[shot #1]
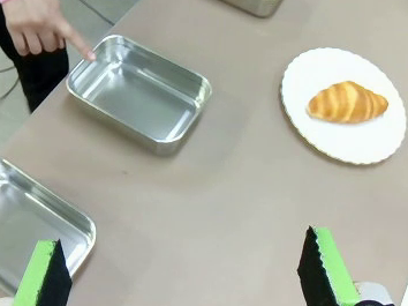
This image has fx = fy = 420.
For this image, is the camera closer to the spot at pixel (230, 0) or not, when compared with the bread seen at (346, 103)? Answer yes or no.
No.

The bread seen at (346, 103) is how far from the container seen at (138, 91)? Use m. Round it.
A straight line from the container seen at (138, 91) to the bread seen at (346, 103) would be 0.32 metres long.

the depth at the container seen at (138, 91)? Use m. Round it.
The distance between the lens and the container seen at (138, 91) is 0.62 metres.

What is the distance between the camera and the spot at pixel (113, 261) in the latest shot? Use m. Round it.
The distance from the camera to the spot at pixel (113, 261) in the latest shot is 0.50 metres.

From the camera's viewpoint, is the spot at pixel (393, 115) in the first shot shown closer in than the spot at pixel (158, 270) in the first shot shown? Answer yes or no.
No.

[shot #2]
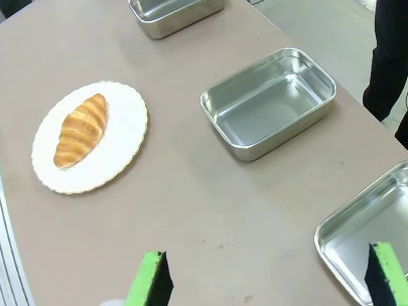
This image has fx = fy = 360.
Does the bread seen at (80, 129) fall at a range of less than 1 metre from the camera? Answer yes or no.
Yes.

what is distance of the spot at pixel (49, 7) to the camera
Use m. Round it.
The range from the camera to the spot at pixel (49, 7) is 0.89 metres.

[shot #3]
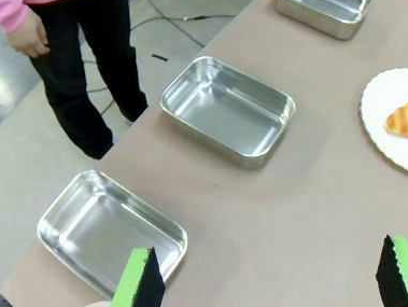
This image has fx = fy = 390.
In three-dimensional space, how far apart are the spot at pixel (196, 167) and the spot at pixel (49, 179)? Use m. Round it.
The 3D distance between the spot at pixel (196, 167) and the spot at pixel (49, 179) comes to 1.21 metres.

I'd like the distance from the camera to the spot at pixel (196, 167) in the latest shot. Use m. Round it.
The depth at the spot at pixel (196, 167) in the latest shot is 0.58 metres.

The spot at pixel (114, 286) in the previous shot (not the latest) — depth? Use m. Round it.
The depth of the spot at pixel (114, 286) in the previous shot (not the latest) is 0.48 metres.

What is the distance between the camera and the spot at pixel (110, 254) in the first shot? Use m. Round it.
From the lens, the spot at pixel (110, 254) in the first shot is about 0.50 metres away.

